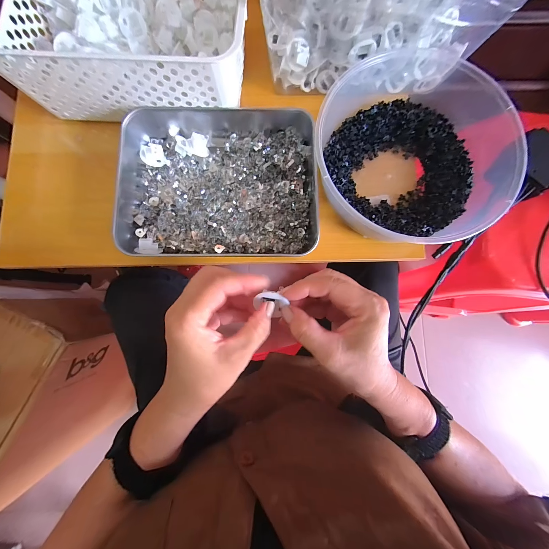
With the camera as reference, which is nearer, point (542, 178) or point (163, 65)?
point (163, 65)

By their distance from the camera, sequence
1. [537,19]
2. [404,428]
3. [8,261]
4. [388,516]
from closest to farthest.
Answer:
[388,516]
[404,428]
[8,261]
[537,19]

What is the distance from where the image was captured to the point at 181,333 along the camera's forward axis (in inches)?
6.73

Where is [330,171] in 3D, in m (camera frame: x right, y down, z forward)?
(0.078, -0.142, 0.329)

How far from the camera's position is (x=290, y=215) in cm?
32.8

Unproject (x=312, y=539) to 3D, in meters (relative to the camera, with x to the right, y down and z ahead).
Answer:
(0.023, 0.160, 0.143)

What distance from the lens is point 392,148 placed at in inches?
13.90

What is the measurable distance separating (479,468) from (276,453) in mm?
195

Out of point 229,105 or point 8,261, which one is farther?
point 8,261

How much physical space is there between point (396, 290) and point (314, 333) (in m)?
0.315

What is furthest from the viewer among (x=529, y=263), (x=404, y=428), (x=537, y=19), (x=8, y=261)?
(x=537, y=19)

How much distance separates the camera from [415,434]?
0.695 feet

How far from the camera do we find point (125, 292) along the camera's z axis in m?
0.395

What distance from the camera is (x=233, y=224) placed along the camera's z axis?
0.332 m

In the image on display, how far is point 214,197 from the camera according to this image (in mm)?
337

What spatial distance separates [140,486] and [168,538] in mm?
56

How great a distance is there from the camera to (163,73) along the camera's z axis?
0.863 ft

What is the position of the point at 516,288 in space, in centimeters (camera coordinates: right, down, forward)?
(39.4, 2.3, 38.5)

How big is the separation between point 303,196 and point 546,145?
377 millimetres

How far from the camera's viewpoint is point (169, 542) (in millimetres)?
151

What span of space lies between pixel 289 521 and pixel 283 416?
3.45 inches

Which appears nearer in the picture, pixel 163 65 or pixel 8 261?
pixel 163 65

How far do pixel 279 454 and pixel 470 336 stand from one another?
43.94 inches
